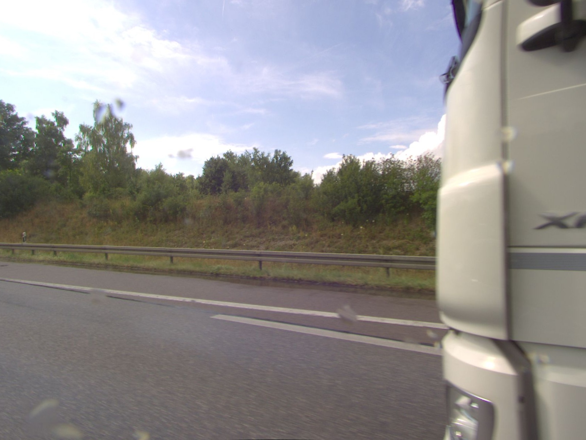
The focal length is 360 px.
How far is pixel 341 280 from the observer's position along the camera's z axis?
31.2ft

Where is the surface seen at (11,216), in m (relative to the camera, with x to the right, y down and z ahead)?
(-24.53, -0.26, 30.03)

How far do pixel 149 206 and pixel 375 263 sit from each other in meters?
20.3

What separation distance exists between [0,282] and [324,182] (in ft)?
51.1

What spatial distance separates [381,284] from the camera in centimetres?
894

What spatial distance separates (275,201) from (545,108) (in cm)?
2043

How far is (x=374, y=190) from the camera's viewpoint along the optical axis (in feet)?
57.1

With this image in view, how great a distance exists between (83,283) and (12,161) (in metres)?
30.9

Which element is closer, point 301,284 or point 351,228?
point 301,284

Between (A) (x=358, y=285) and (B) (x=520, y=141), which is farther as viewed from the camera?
(A) (x=358, y=285)

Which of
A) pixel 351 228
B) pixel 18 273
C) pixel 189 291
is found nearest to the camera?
pixel 189 291

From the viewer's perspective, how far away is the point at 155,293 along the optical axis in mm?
8023

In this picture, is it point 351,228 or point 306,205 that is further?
point 306,205

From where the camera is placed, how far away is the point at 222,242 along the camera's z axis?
64.9 feet

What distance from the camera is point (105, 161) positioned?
186 ft

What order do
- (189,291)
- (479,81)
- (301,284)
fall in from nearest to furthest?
(479,81)
(189,291)
(301,284)

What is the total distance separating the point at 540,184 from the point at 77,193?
46.7 m

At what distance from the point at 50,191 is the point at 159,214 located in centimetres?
1763

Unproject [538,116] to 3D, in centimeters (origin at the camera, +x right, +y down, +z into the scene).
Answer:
(69, -28, 106)

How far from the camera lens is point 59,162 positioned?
132 ft

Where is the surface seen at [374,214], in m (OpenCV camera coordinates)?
(3.95, -0.26, 17.69)

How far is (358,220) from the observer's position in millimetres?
17705

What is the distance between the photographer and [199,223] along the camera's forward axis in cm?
2257
